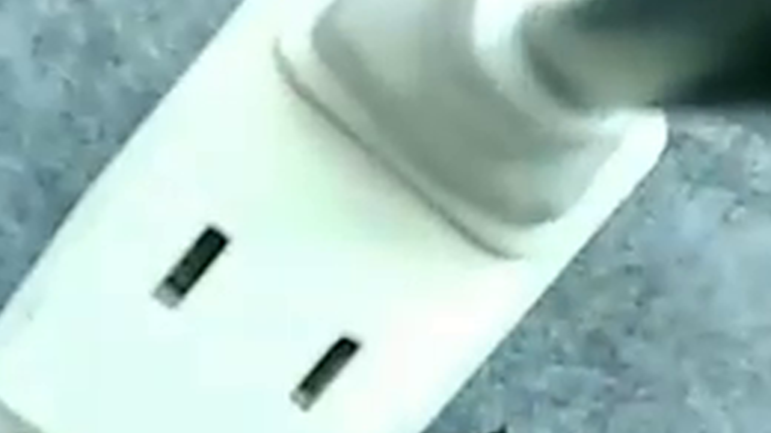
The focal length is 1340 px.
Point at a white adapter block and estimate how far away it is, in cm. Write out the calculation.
Position in the image: (256, 315)
Edge pixels: (141, 127), (451, 394)
Span in pixels = √((451 - 141)² + (394 - 127)²) = 409 px
Real span ≈ 2.8 cm
Distance = focal length · real span / span in pixels = 1340 · 2.8 / 409 = 9.2 cm
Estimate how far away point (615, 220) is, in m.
0.114
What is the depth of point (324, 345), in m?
0.093
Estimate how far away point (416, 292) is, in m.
0.093
